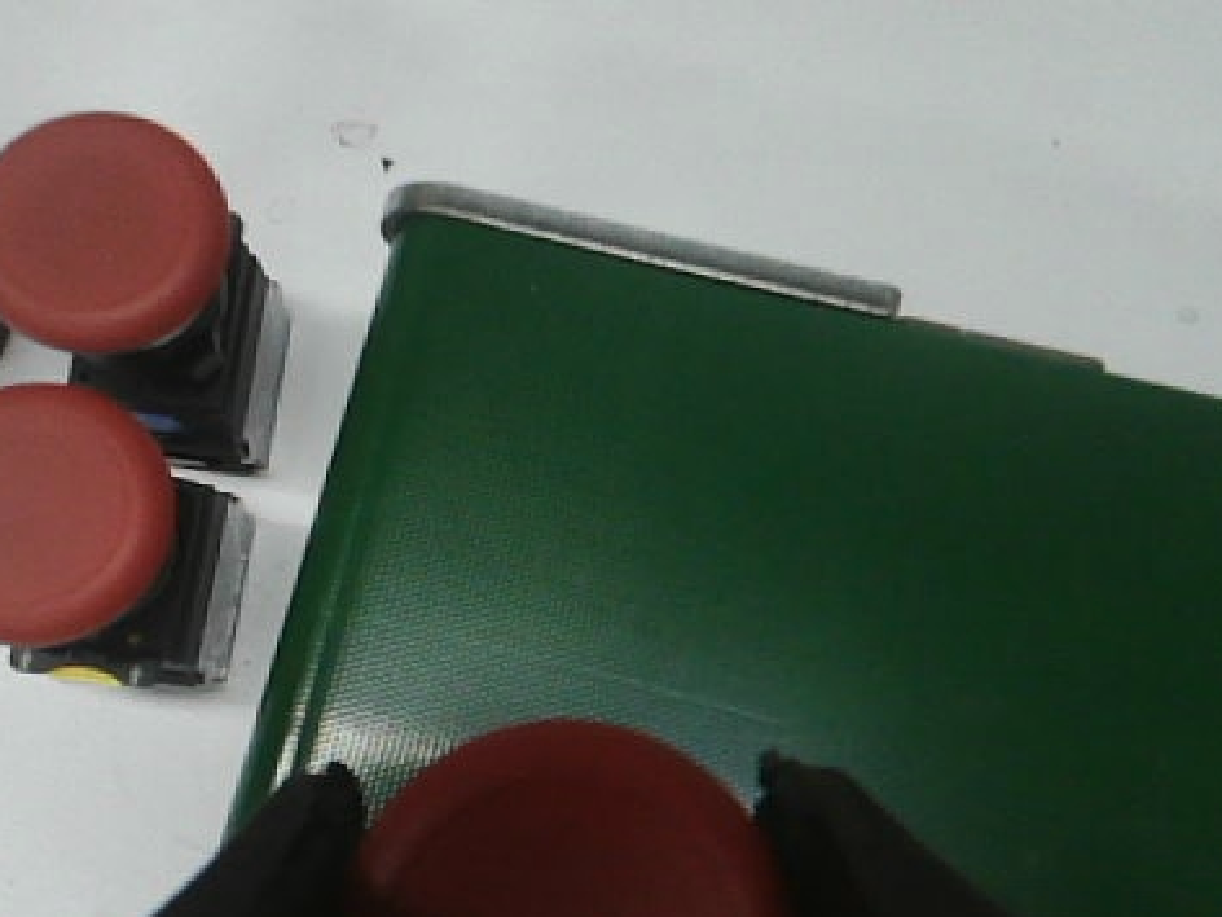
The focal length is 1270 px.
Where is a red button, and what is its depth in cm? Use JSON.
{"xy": [37, 503], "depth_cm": 18.1}
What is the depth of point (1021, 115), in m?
0.280
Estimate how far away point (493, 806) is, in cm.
10.5
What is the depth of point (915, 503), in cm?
19.1
